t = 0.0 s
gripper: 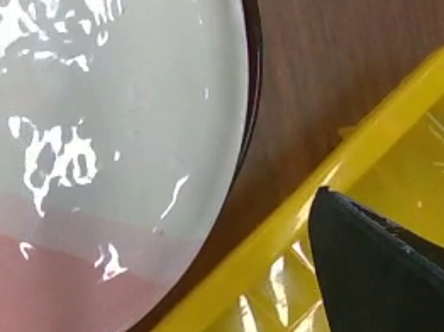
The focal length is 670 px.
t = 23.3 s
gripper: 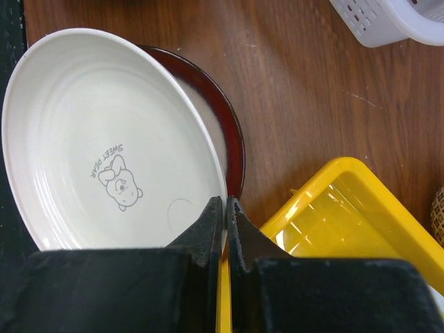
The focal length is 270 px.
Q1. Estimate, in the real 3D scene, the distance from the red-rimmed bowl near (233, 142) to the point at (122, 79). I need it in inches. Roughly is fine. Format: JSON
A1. {"value_in": 4}

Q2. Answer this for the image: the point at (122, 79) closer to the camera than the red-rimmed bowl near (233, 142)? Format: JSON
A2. {"value": true}

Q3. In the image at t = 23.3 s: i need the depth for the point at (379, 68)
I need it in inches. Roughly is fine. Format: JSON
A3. {"value_in": 11}

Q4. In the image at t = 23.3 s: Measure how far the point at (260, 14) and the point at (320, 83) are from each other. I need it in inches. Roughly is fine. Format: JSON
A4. {"value_in": 4}

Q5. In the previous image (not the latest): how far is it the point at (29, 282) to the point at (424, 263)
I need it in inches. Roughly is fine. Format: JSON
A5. {"value_in": 6}

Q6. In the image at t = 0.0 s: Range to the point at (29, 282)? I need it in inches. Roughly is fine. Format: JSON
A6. {"value_in": 8}

